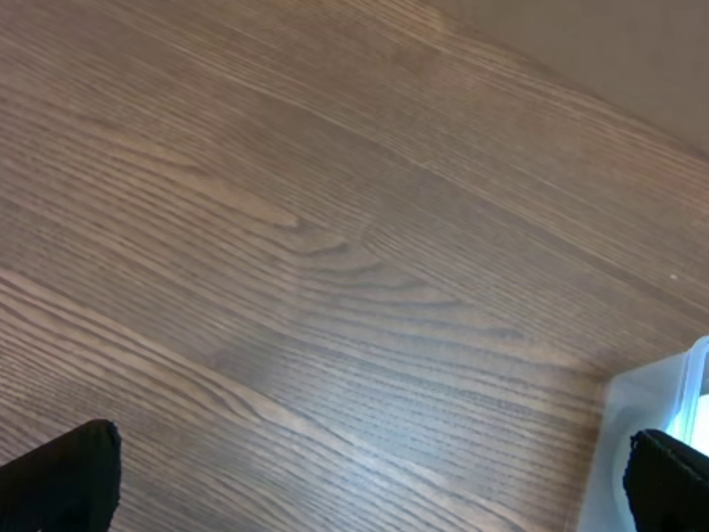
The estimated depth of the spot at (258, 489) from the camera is 0.316 m.
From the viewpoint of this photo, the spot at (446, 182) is 0.416 m away.
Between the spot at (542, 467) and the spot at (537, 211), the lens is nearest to the spot at (542, 467).
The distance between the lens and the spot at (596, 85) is 0.462 m.
